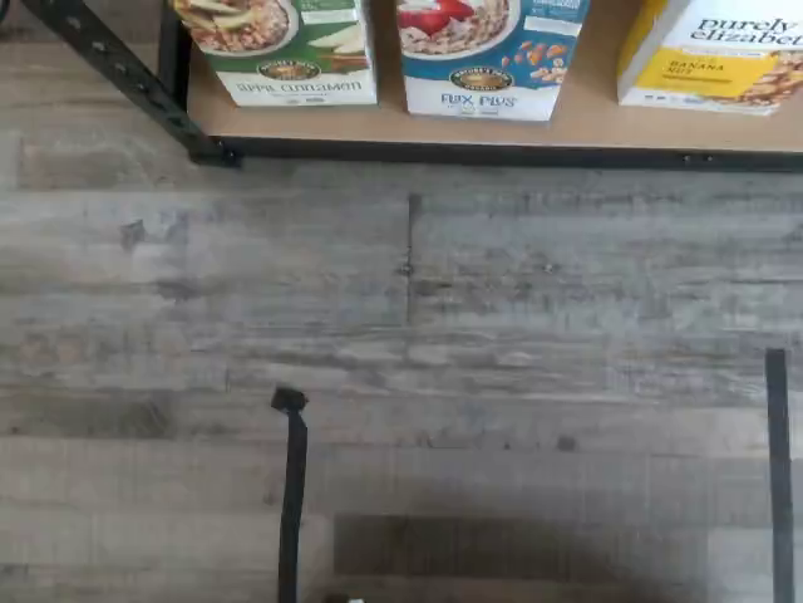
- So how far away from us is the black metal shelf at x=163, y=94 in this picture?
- 22.9 in
